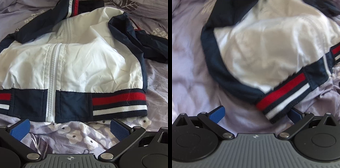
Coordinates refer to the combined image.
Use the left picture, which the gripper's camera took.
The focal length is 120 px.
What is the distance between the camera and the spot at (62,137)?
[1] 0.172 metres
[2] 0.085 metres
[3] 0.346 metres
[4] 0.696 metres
1
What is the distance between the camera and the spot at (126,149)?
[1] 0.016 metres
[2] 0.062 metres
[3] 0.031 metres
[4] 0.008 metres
2
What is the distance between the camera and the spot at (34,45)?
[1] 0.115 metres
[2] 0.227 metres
2
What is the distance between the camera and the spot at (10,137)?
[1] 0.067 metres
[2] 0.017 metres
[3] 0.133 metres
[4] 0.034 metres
1
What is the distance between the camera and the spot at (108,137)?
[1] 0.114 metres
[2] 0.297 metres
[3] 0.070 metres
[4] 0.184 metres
4
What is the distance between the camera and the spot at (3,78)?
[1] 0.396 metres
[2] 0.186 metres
2
